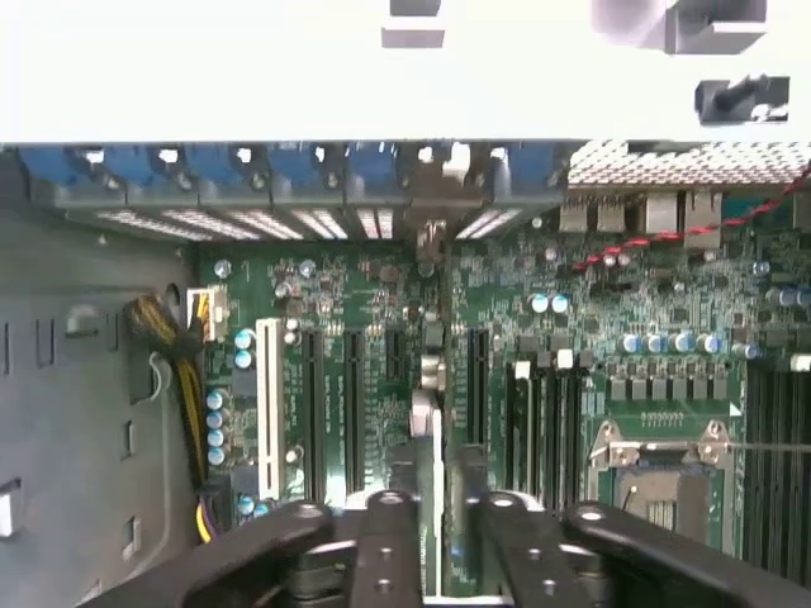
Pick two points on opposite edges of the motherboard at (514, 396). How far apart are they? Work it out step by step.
Physical span: about 28.9 cm
Endpoints: (208, 423), (788, 372)
Span in pixels = sqrt((788 - 208)^2 + (423 - 372)^2) = 582 px
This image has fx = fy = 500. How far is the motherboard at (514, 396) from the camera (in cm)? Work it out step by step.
Depth = focal length * physical span / span in pixels = 500 * 28.9 / 582 = 24.8 cm
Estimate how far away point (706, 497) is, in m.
0.253
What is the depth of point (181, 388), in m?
0.231
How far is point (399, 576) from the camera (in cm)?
7.6
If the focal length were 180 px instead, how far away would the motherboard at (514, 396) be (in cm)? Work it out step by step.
Depth = focal length * physical span / span in pixels = 180 * 28.9 / 582 = 8.9 cm
